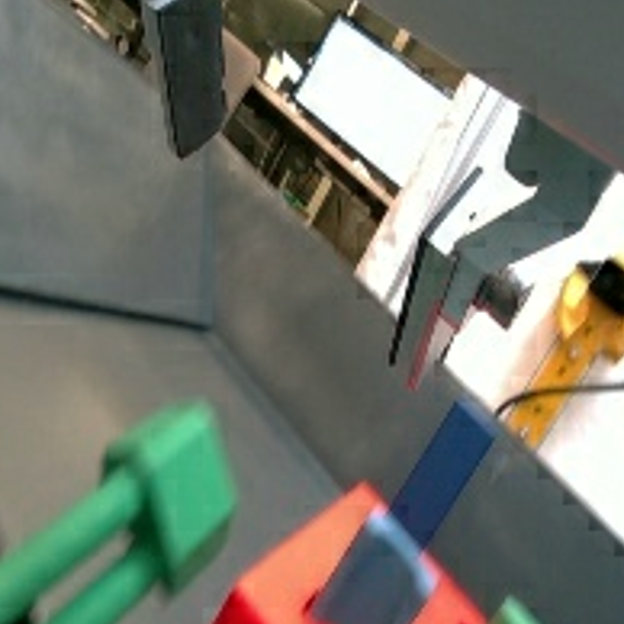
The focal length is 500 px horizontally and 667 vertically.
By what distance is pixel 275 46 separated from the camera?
425.0 centimetres

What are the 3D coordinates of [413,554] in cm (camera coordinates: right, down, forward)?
(4.9, 8.9, 24.7)

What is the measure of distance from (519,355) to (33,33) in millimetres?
553

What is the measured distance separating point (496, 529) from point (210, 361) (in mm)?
314

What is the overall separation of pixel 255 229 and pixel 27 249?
29.2 cm

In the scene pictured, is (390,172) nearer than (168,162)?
No

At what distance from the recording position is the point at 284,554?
10.77 inches

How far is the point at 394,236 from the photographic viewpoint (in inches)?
25.02

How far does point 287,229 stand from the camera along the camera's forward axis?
0.608 metres

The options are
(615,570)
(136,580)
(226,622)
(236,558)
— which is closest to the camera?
(136,580)

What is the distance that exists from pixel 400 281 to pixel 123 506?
1.648 ft

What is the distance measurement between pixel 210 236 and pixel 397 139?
1.474 meters

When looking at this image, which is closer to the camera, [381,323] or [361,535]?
[361,535]

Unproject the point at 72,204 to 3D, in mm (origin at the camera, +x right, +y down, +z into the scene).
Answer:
(-209, -71, 423)

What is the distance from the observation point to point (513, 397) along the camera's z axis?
56.5cm

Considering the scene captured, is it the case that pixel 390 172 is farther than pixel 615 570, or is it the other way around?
pixel 390 172

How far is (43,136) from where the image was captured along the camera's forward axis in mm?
402

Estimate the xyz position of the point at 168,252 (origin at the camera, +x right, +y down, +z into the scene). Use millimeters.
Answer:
(-158, -49, 545)

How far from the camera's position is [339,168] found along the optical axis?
1928 mm

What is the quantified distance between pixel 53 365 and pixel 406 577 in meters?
0.257

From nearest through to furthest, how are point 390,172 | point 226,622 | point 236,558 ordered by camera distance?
1. point 226,622
2. point 236,558
3. point 390,172

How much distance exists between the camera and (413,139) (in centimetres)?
193.5

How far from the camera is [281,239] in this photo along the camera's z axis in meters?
0.608
